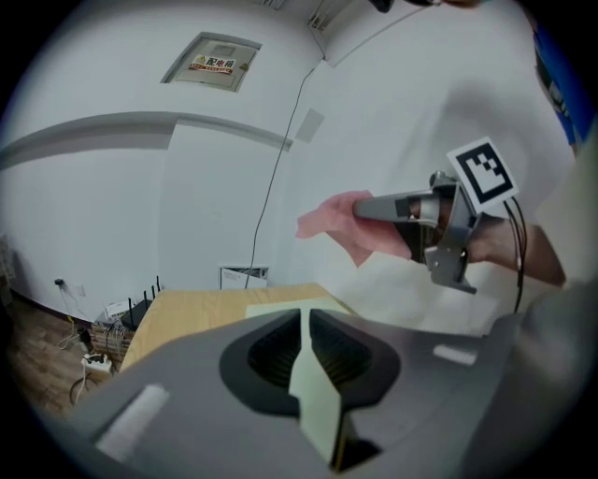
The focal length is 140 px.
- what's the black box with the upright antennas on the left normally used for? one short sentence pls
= It looks like a Wi-Fi router, which is used to provide a wireless network connection.
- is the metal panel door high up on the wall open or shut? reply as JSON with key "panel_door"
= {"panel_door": "shut"}
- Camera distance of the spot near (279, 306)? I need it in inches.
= 12.6
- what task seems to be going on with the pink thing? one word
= Holding
